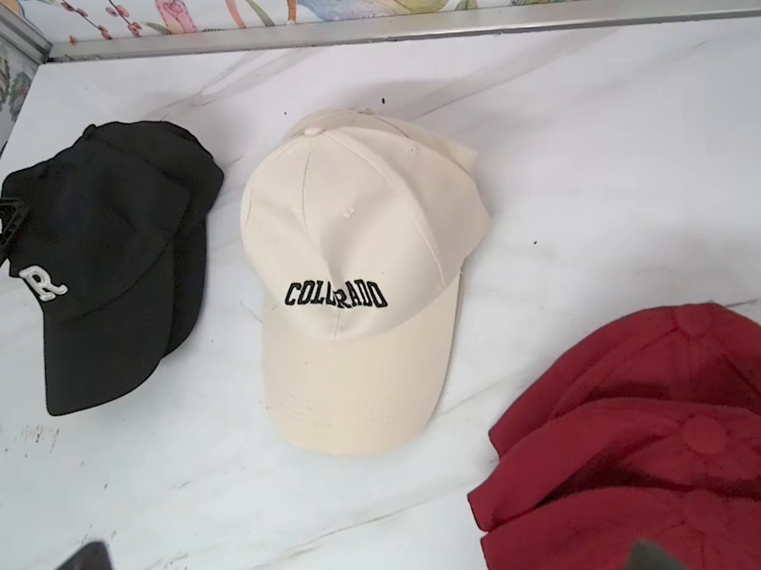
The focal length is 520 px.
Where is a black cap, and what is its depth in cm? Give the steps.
Position in the image: (91, 250)
Endpoints: (76, 143), (140, 383)
Size in the image = sqrt((140 - 76)**2 + (383 - 143)**2) = 248 px
Actual size ~ 20.7 cm
Depth = focal length * actual size / size in the image = 520 * 20.7 / 248 = 43.4 cm
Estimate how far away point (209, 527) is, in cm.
43.0
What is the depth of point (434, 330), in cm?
39.1
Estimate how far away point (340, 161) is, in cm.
35.1
